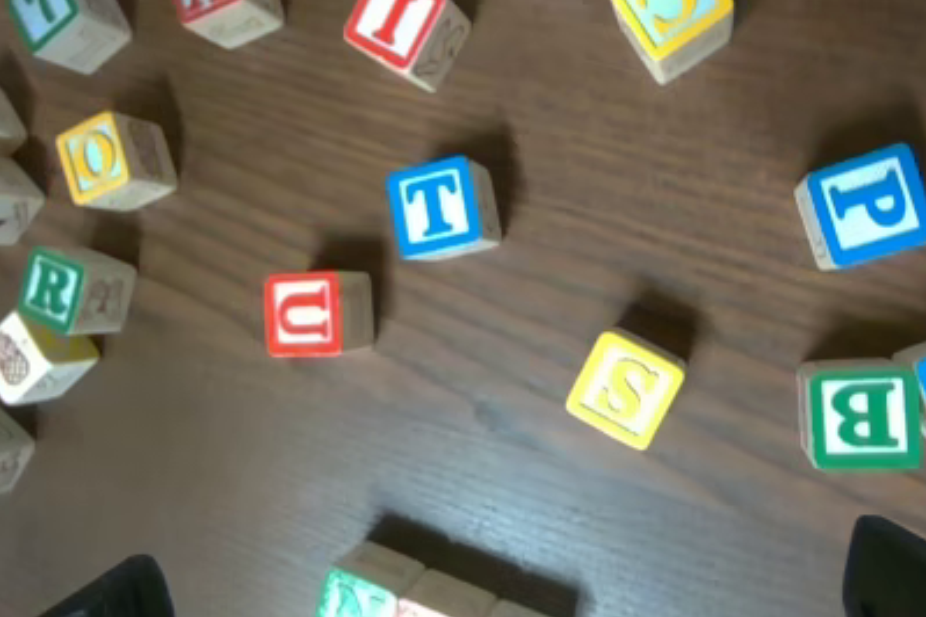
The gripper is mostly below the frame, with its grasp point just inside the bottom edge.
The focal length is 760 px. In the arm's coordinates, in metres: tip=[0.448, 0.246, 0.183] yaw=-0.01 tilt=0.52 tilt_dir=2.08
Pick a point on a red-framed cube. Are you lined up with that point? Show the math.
Red-framed cube: at (319, 302)
Going straight down, the gripper lands at: (618, 439)
Gap right in the picture ≈ -0.106 m
Gap up in the picture ≈ 0.045 m
Picture right, in the arm's axes = (cos(yaw), sin(yaw)) = (cos(-0.01), sin(-0.01)) = (1.000, -0.010)
Picture up, in the arm's axes = (-sin(yaw), cos(yaw)) = (0.010, 1.000)
Move = gap right × picture right + gap up × picture up = -0.106 × (1.000, -0.010) + 0.045 × (0.010, 1.000) = (-0.106, 0.046) m
Target = tip + move = (0.448, 0.246) + (-0.106, 0.046) = (0.342, 0.292) m
Length of the move = √((-0.106)² + 0.046²) = 0.116 m
Lined up (within 0.02 m)? 0.116 ≥ 0.02, so no
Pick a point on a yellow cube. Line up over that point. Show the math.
Yellow cube: at (627, 383)
Going straight down, the gripper lands at: (618, 439)
Gap right in the picture ≈ 0.003 m
Gap up in the picture ≈ 0.018 m
Picture right, in the arm's axes = (cos(yaw), sin(yaw)) = (cos(-0.01), sin(-0.01)) = (1.000, -0.010)
Picture up, in the arm's axes = (-sin(yaw), cos(yaw)) = (0.010, 1.000)
Move = gap right × picture right + gap up × picture up = 0.003 × (1.000, -0.010) + 0.018 × (0.010, 1.000) = (0.003, 0.018) m
Target = tip + move = (0.448, 0.246) + (0.003, 0.018) = (0.451, 0.264) m
Length of the move = √(0.003² + 0.018²) = 0.018 m
Lined up before moving (within 0.02 m)? 0.018 < 0.02, so yes
